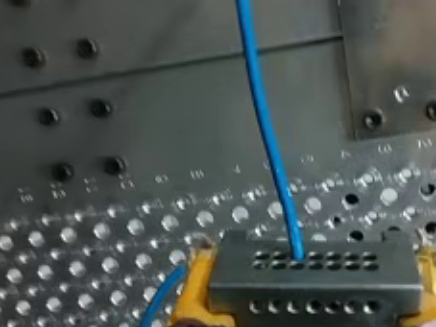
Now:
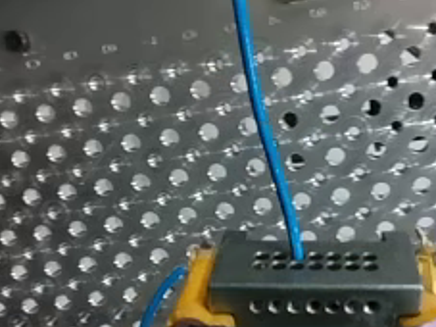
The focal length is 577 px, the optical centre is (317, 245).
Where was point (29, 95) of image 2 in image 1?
[121, 210]
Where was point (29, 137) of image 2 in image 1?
[120, 246]
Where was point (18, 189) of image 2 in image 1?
[106, 291]
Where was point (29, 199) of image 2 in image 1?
[116, 300]
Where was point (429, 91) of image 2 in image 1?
out of view
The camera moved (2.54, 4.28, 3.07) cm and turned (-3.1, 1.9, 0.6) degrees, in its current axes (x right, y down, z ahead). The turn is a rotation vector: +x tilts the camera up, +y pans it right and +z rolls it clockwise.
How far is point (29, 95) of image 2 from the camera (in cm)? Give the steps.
Match in image 1: (121, 210)
Lens distortion: small
Corrected for the turn = (121, 210) rotated by (3.1, -1.9, -0.6) degrees = (98, 180)
Shift in y = 180 - 95 = 85 px
Pixels from centre = 180 - 245 = -65 px
Depth = (focal length × move down - pixels from centre × move ahead) / shift = (577 × 4.28 - (-65) × 3.07) / 85 = (2469.56 - (-199.55)) / 85 = 2669.11 / 85 = 31.4 cm
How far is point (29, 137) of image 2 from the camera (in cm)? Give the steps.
Match in image 1: (120, 246)
Lens distortion: small
Corrected for the turn = (120, 246) rotated by (3.1, -1.9, -0.6) degrees = (98, 217)
Shift in y = 217 - 137 = 80 px
Pixels from centre = 217 - 245 = -28 px
Depth = (focal length × move down - pixels from centre × move ahead) / shift = (577 × 4.28 - (-28) × 3.07) / 80 = (2469.56 - (-85.96)) / 80 = 2555.52 / 80 = 31.9 cm
